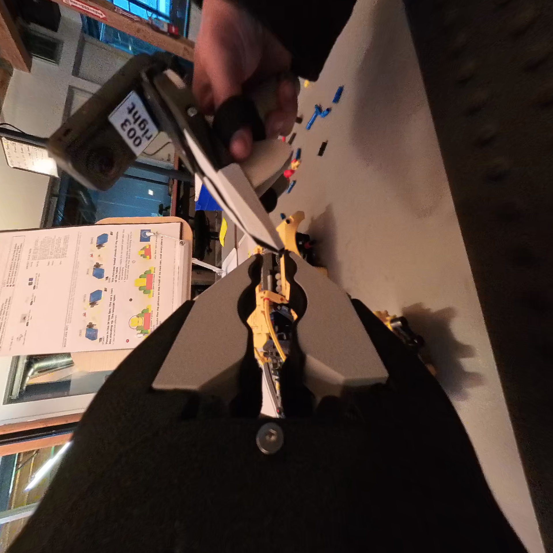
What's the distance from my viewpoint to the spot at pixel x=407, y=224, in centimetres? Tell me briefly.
About 18.0 centimeters.

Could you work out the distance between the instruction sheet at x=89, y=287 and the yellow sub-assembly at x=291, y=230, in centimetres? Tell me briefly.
Roughly 50.2 centimeters in a straight line.

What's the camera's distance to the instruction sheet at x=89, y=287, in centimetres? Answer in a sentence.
The instruction sheet at x=89, y=287 sits about 51.1 centimeters away.

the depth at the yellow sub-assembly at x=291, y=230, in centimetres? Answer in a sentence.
The camera is 26.1 centimeters from the yellow sub-assembly at x=291, y=230.

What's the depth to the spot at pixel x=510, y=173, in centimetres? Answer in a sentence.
That's 11.2 centimeters.

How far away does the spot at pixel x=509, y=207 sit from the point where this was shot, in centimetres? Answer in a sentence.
The spot at pixel x=509, y=207 sits about 11.2 centimeters away.

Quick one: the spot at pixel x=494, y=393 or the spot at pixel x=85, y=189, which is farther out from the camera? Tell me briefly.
The spot at pixel x=85, y=189, by depth.

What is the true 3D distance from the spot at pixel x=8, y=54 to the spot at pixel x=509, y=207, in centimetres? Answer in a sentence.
They're about 609.9 centimeters apart.

